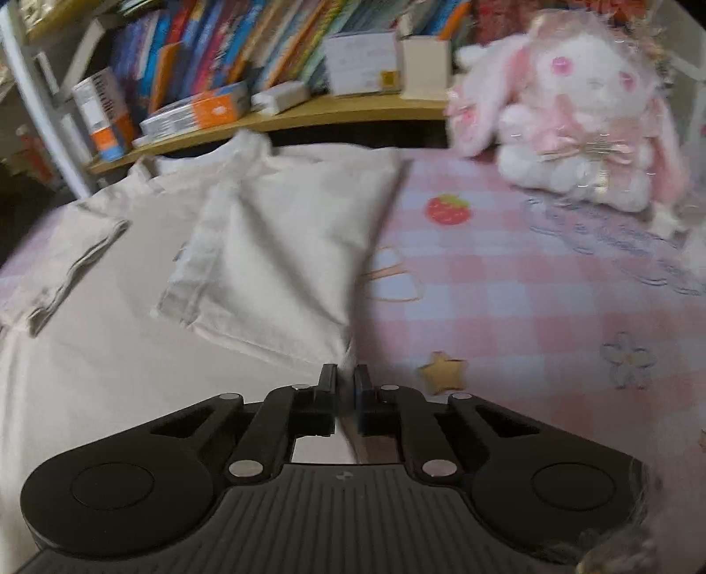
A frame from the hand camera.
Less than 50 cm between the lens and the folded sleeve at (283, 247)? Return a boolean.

True

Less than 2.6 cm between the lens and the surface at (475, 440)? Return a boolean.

False

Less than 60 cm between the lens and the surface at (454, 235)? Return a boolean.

True

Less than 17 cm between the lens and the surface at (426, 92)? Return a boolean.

False

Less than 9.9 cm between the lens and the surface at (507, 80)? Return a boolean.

False

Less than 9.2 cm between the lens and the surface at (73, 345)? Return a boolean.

False

